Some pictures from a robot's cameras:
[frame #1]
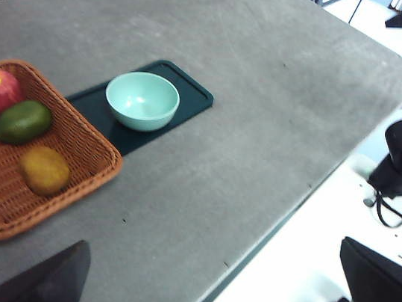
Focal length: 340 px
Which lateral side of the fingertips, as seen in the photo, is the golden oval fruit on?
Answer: left
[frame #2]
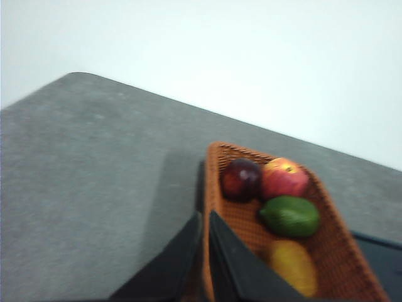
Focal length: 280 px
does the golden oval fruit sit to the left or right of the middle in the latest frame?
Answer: right
